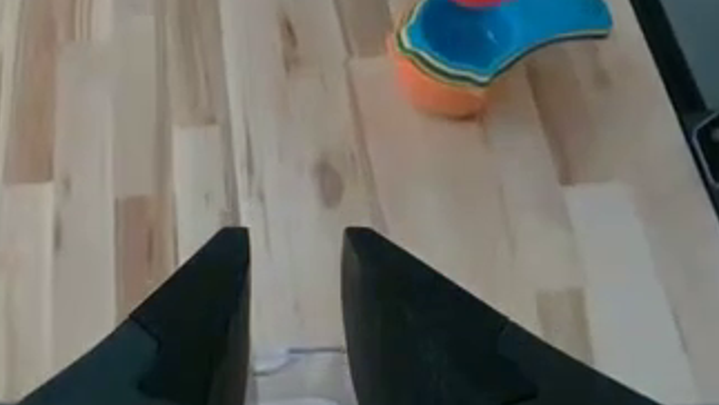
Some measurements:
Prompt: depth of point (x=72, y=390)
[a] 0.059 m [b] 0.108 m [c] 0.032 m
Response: [a] 0.059 m

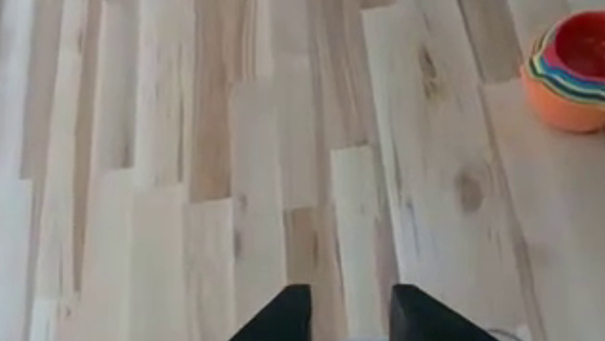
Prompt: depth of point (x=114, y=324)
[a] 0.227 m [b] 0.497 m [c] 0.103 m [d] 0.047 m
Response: [b] 0.497 m

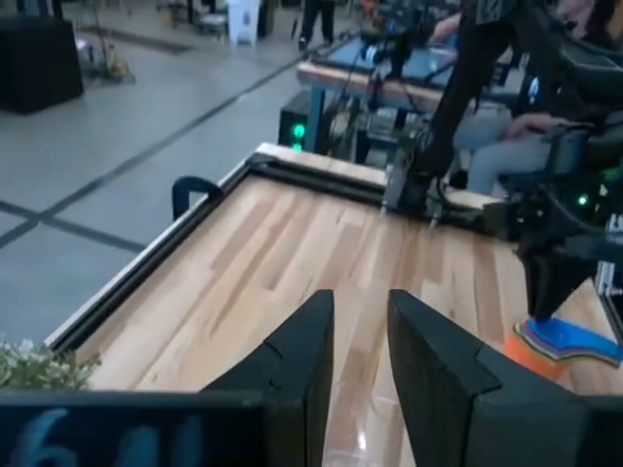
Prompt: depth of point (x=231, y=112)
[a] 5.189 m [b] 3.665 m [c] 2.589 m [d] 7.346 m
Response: [b] 3.665 m

